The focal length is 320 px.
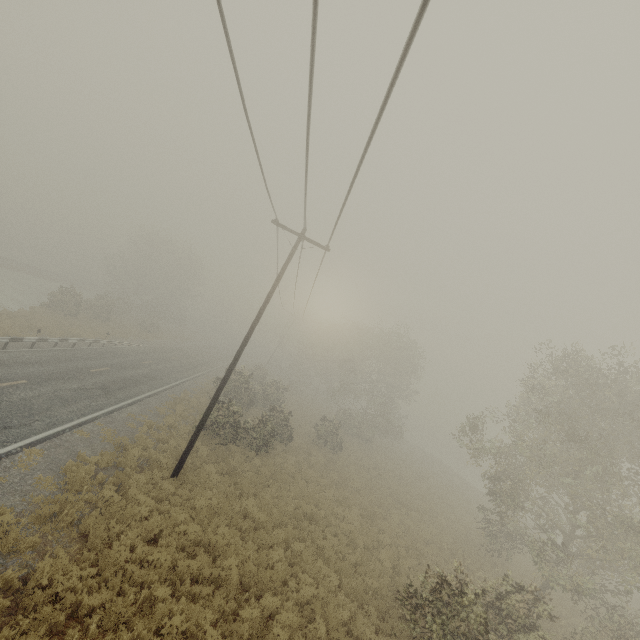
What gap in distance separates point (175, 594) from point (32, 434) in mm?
8248

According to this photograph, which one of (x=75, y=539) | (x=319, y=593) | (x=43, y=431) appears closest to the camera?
(x=75, y=539)

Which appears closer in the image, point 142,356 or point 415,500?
point 415,500

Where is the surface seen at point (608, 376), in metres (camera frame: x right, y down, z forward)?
(13.98, 2.74, 15.51)

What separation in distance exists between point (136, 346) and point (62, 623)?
1213 inches

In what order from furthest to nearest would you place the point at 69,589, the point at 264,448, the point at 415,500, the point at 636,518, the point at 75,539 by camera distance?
the point at 415,500
the point at 264,448
the point at 636,518
the point at 75,539
the point at 69,589

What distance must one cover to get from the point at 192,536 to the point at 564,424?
16694 mm

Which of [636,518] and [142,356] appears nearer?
[636,518]

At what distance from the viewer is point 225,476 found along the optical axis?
15.0 meters

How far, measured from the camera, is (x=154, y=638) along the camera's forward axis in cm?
712

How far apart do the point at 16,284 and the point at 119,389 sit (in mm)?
33574

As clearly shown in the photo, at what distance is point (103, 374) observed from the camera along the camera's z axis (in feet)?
68.9

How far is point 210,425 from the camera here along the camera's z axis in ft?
62.0

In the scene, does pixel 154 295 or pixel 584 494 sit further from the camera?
pixel 154 295

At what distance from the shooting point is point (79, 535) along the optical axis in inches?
354

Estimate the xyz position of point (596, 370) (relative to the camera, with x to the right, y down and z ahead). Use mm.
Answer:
(13319, 2433, 15414)

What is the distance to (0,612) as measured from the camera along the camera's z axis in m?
6.48

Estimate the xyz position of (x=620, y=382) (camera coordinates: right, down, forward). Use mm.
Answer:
(14387, 2992, 15320)

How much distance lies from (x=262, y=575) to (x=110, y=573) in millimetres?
4313

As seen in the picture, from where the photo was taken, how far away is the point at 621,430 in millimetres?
13883

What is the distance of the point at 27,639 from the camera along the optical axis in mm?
5805
